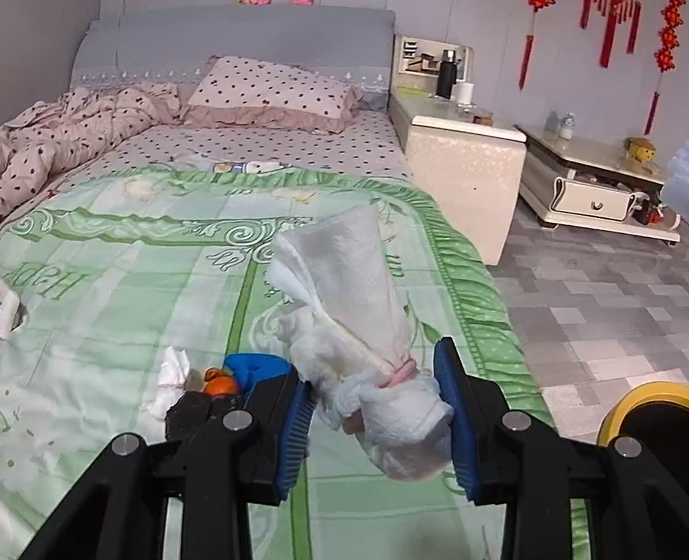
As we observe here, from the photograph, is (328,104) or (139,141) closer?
(139,141)

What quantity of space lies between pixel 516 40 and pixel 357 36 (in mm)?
1063

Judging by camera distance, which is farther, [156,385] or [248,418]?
[156,385]

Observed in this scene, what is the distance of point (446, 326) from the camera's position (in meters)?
0.501

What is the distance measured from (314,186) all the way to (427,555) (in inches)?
29.98

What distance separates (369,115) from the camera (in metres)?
1.760

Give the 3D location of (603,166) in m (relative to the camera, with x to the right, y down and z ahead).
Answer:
(1.466, -0.629, 1.738)

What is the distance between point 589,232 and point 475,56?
52.16 inches

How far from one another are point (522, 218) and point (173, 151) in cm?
185.0

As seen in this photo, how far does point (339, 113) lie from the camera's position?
1.519 meters

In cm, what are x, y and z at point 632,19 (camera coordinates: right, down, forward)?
(203.3, -184.2, 165.8)

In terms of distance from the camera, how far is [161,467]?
0.228ft

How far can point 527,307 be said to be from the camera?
137.1 centimetres

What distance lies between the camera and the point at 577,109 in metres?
2.132

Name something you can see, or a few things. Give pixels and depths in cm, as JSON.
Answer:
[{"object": "bedspread", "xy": [128, 283], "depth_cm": 55.1}, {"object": "white cloth roll", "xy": [352, 295], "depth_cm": 10.6}]

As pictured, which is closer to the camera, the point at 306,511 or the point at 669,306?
the point at 306,511

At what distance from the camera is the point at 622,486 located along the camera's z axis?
49 mm

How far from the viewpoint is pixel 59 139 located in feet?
3.261
